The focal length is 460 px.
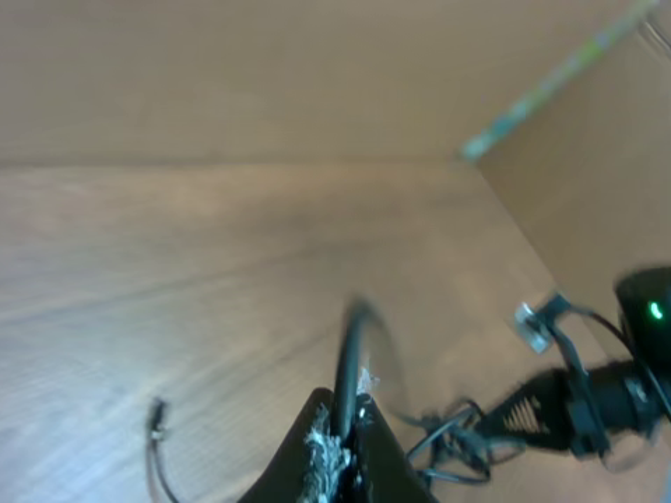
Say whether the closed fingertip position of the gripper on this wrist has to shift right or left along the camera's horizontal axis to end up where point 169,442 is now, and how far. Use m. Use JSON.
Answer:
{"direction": "left", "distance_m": 0.150}

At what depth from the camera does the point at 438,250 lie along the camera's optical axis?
2.720ft

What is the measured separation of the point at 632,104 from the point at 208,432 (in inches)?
38.53

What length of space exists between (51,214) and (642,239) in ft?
3.389

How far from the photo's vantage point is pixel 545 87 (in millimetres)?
988

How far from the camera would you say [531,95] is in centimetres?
99.8

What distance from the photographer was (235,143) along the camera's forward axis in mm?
618

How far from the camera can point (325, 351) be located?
560 millimetres

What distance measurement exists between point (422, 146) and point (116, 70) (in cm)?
64.4

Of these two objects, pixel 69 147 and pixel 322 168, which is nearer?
pixel 69 147

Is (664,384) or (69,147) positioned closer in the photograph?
(664,384)

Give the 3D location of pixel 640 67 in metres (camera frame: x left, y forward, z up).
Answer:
(-0.606, 0.877, 0.365)

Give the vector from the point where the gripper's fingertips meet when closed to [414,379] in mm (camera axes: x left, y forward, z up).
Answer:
(-107, 526, -142)

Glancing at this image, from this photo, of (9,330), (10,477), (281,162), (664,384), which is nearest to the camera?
(10,477)

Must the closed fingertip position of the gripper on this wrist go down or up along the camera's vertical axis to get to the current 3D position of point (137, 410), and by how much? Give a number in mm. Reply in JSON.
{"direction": "down", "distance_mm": 108}

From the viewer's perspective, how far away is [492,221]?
1.027 metres

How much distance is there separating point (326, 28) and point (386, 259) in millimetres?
354

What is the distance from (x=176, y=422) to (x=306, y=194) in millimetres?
387

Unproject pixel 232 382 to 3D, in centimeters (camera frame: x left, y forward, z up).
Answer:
(10.6, 47.2, -13.5)

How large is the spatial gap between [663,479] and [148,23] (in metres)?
1.121

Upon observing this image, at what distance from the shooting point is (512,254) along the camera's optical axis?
3.269 ft

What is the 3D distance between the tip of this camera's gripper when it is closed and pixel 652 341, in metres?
0.369

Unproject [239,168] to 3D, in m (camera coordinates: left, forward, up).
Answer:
(0.136, 0.650, 0.118)

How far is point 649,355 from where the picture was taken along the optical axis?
0.365 m

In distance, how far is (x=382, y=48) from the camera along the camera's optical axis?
1.945ft

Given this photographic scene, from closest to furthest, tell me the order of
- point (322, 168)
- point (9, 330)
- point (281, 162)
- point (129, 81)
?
point (9, 330) < point (129, 81) < point (281, 162) < point (322, 168)

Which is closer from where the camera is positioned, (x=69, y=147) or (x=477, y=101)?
(x=69, y=147)
